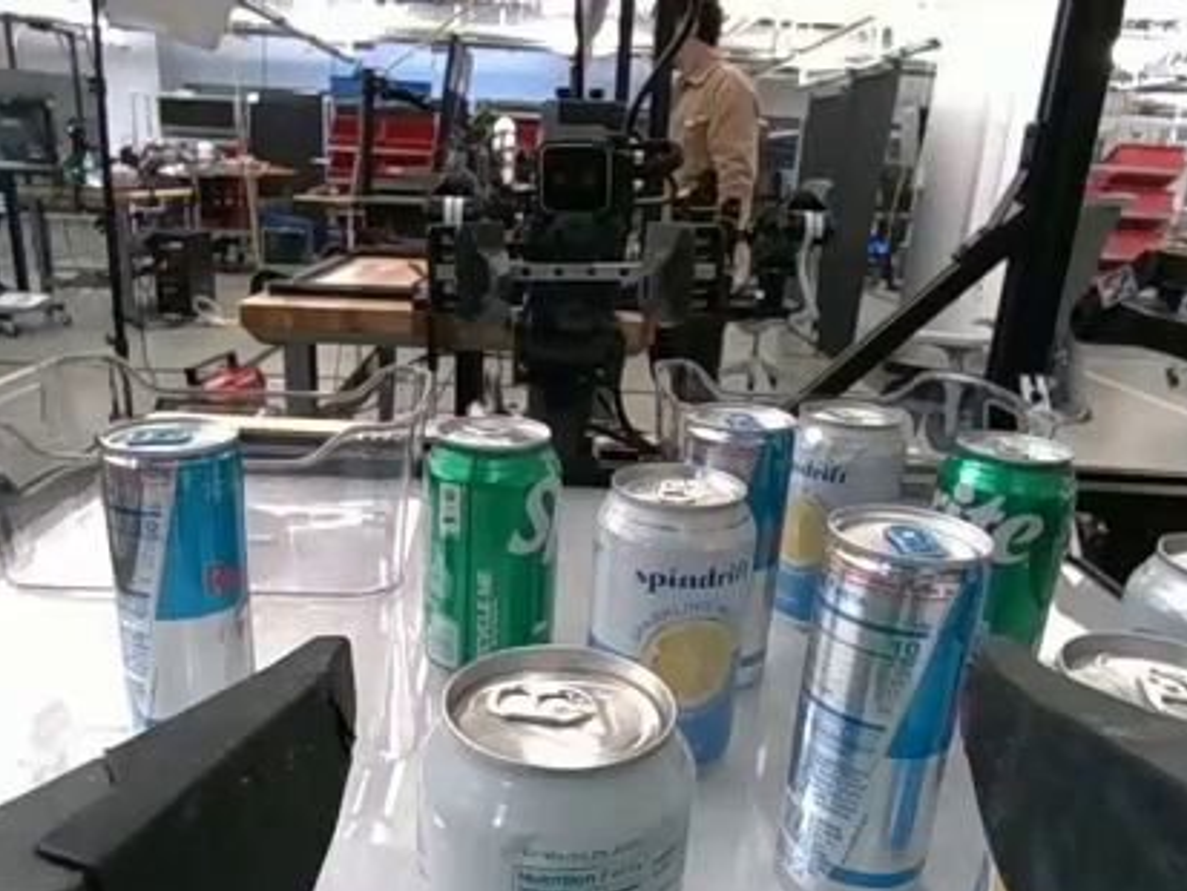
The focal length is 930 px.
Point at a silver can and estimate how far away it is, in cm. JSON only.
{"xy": [556, 834], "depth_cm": 20.1}
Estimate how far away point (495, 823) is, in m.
0.203
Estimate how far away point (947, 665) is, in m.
0.298
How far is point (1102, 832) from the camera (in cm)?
8.0
